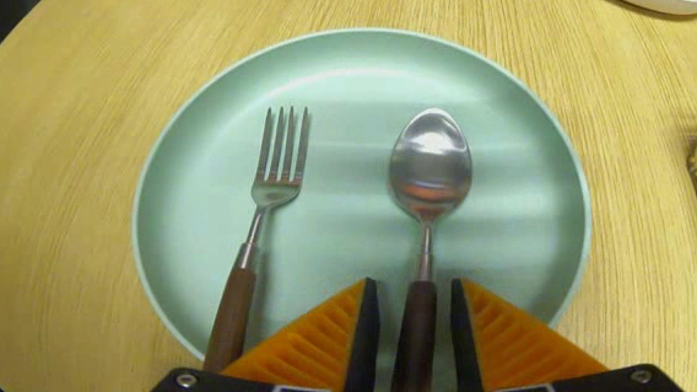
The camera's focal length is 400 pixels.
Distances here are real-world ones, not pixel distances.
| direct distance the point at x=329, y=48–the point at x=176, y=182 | 11.8 cm |
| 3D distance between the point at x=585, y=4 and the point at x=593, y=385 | 31.7 cm |
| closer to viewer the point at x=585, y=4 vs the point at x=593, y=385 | The point at x=593, y=385 |
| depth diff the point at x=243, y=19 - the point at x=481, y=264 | 10.3 cm |
